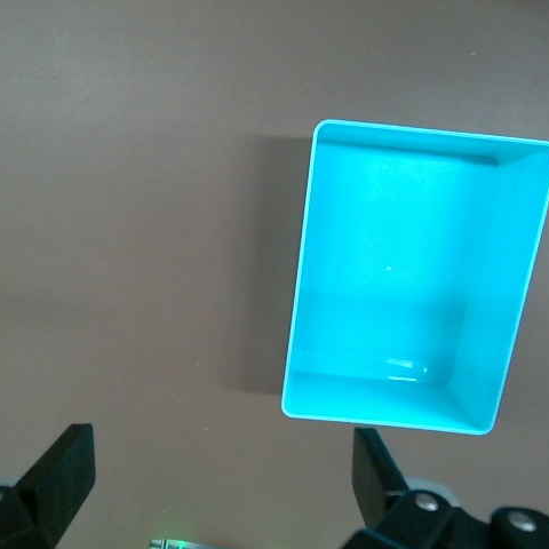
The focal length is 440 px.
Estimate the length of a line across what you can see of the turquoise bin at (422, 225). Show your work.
Actual size ≈ 25.4 cm
Opposite edges: (299, 265), (526, 292)
Size in pixels = √((526 − 299)² + (292 − 265)²) = 229 px
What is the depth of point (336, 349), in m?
0.590
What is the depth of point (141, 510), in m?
0.649
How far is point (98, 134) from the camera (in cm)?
53.8
